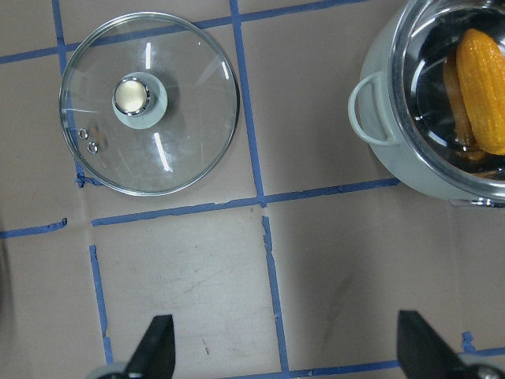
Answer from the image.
[request] What move in the gripper's own frame would carry the fingertips to the corn at 479,57? I need it in millimetres. No need to be exact. Positive means right and down and forward.
[reply] (220, -172, 234)
[request] is the pot at 405,122 on the gripper's right side
[reply] yep
[request] From the tips of the fingers, how far forward along the approach axis is the pot at 405,122? I need it in millimetres. No need to be exact.
[reply] 187
[request] In the image, to point at the pot at 405,122, up or down for the end effector?
[reply] up
